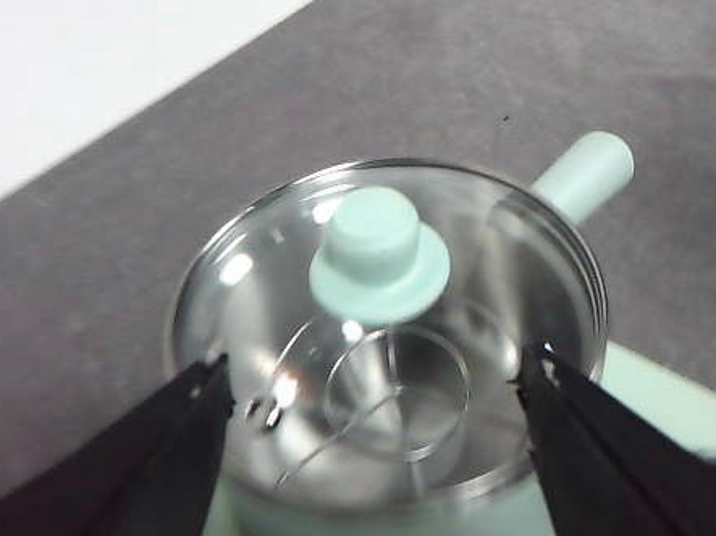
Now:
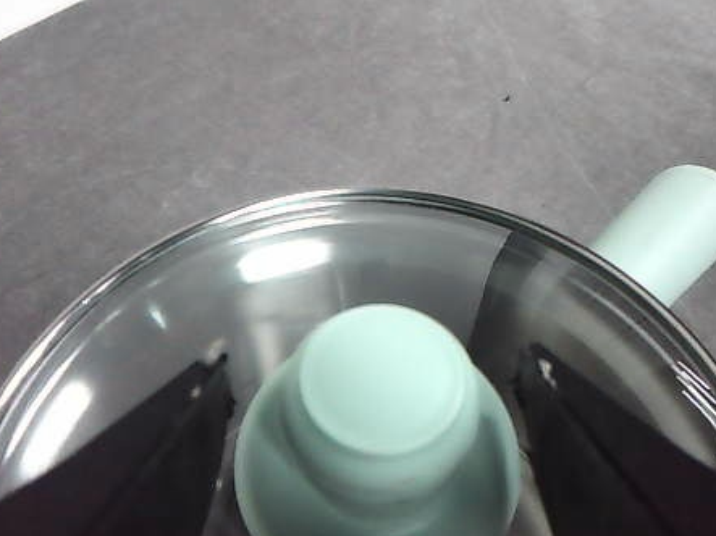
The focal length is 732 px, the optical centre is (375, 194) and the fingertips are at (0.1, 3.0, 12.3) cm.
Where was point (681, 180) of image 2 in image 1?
[590, 142]
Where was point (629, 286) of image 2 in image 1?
[543, 203]
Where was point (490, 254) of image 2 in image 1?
[458, 194]
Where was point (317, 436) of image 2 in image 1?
[341, 237]
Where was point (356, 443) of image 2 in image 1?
[358, 234]
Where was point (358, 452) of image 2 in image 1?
[359, 239]
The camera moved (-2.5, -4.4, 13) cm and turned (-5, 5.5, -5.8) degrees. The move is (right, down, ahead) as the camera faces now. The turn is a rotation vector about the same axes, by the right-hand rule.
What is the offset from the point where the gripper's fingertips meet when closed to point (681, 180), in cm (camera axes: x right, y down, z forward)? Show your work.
Match in image 1: (590, 142)
Lens distortion: small
Corrected for the turn = (590, 142) rotated by (5, -5.5, 5.8) degrees = (524, 98)
Disparity in x = 524 - 681 = -157 px
Pixels from centre = 524 - 375 = 149 px
Depth = (focal length × move right - pixels from centre × move ahead) / disparity = (732 × (-2.5) - 149 × 13) / (-157) = (-1830 - 1937) / (-157) = -3767 / (-157) = 24.0 cm
Right of the camera = (x - centre x) × depth / focal length = (681 - 375) × 24.0 / 732 = 10.0 cm
Down from the camera = (y - centre y) × depth / focal length = (180 - 194) × 24.0 / 732 = -0.5 cm
Offset = (right, down, depth) - fingertips = (10.0, -0.5, 24.0) - (0.1, 3.0, 12.3) = (9.9, -3.5, 11.7) cm
Between the fingers? no
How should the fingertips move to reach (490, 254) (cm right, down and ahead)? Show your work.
Match in image 1: (458, 194)
Lens distortion: small
Corrected for the turn = (458, 194) rotated by (5, -5.5, 5.8) degrees = (390, 135)
Disparity in y = 135 - 254 = -119 px
Pixels from centre = 135 - 194 = -59 px
Depth = (focal length × move down - pixels from centre × move ahead) / disparity = (732 × (-4.4) - (-59) × 13) / (-119) = (-3220.8 - (-767)) / (-119) = -2453.8 / (-119) = 20.6 cm
Right of the camera = (x - centre x) × depth / focal length = (490 - 375) × 20.6 / 732 = 3.2 cm
Down from the camera = (y - centre y) × depth / focal length = (254 - 194) × 20.6 / 732 = 1.7 cm
Offset = (right, down, depth) - fingertips = (3.2, 1.7, 20.6) - (0.1, 3.0, 12.3) = (3.1, -1.3, 8.3) cm
Between the fingers? no
